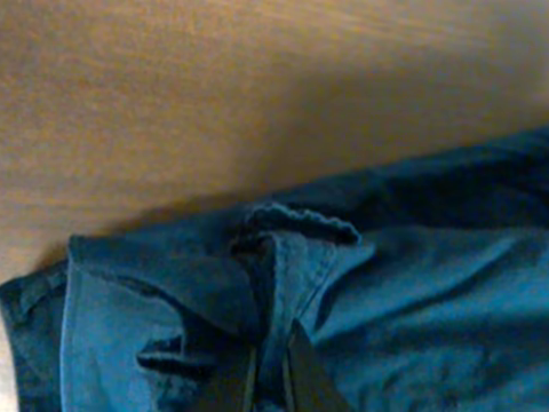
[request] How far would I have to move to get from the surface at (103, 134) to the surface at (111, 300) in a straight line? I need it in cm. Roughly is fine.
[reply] about 11 cm
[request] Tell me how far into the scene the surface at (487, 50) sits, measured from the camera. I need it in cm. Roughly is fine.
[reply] about 31 cm
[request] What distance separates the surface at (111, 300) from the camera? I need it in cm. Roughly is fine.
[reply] about 19 cm
